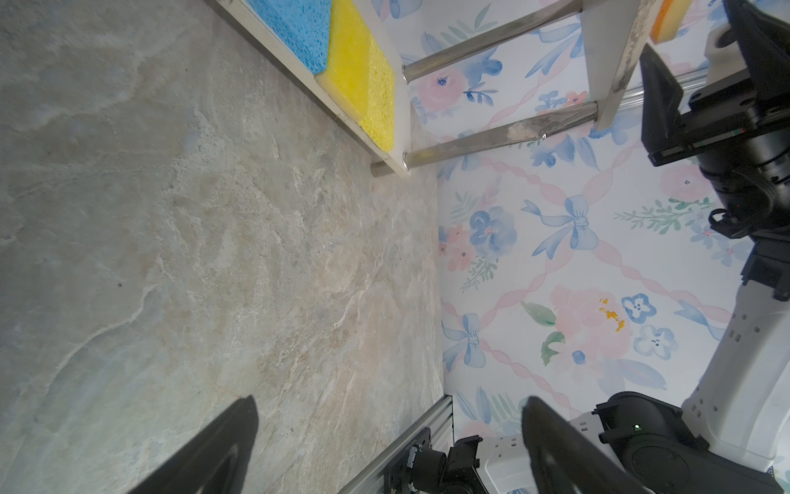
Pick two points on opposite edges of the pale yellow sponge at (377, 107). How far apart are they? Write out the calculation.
True size ≈ 13.0 cm
Edges: (377, 44), (377, 145)
Apparent size = 145 − 44 = 101 px
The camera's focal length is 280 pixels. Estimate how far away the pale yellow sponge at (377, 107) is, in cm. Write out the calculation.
Depth = focal length × true size / apparent size = 280 × 13.0 / 101 = 36.0 cm
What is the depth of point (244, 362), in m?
0.26
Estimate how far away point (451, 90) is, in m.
0.72
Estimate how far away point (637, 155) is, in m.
0.70
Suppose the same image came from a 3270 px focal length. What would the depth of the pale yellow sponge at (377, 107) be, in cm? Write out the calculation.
Depth = focal length × true size / apparent size = 3270 × 13.0 / 101 = 420.9 cm
